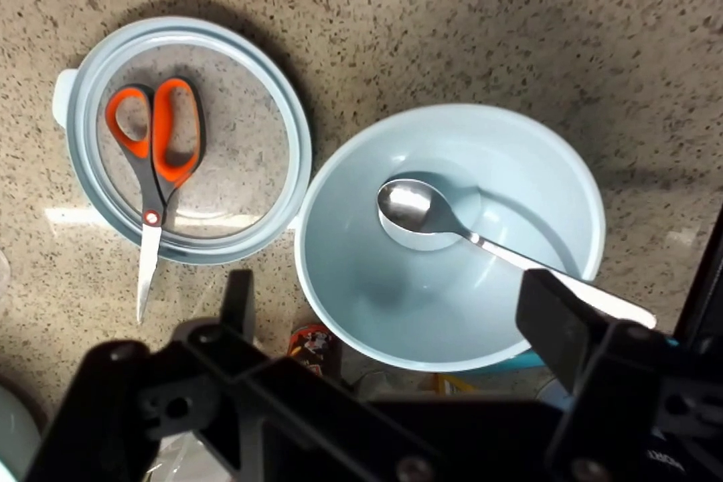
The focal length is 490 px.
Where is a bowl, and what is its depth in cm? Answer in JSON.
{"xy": [349, 220], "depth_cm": 35.6}
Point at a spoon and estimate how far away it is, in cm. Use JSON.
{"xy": [498, 250], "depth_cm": 32.6}
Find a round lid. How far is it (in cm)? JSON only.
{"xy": [297, 160], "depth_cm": 36.2}
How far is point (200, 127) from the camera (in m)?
0.36
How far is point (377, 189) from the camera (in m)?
0.37
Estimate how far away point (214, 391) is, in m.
0.10
